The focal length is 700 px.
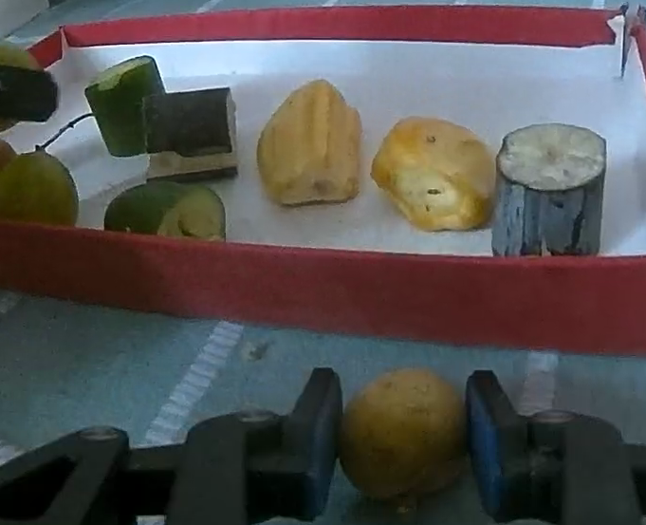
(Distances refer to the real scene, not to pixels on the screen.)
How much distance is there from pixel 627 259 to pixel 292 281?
88 mm

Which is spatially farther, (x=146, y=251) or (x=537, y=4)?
(x=537, y=4)

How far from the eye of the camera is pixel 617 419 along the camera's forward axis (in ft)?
0.541

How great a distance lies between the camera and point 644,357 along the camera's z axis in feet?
0.587

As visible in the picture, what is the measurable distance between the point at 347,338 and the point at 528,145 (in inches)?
3.24

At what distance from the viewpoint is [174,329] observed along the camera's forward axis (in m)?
0.215

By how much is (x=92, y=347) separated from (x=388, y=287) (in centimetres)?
9.6

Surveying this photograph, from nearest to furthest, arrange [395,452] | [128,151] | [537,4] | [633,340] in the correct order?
[395,452], [633,340], [128,151], [537,4]

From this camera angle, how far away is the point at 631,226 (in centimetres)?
22.0

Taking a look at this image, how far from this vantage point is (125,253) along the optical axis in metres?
0.205

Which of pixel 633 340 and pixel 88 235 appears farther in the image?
pixel 88 235

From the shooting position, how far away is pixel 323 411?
0.116 m

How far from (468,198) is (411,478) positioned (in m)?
0.118

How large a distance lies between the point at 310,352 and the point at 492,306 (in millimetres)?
53

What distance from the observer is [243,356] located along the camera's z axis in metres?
0.204

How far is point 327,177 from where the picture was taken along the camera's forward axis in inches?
9.78

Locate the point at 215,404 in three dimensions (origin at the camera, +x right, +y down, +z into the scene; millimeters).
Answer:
(-30, 39, 190)

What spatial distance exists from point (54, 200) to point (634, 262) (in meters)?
0.191

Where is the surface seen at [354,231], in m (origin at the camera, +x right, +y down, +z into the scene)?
(0.011, -0.011, 0.244)

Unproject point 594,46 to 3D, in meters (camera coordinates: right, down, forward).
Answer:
(0.128, -0.103, 0.309)

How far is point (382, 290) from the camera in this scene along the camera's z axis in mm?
186

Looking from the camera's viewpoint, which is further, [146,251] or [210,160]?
[210,160]

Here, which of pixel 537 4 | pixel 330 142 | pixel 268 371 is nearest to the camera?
pixel 268 371
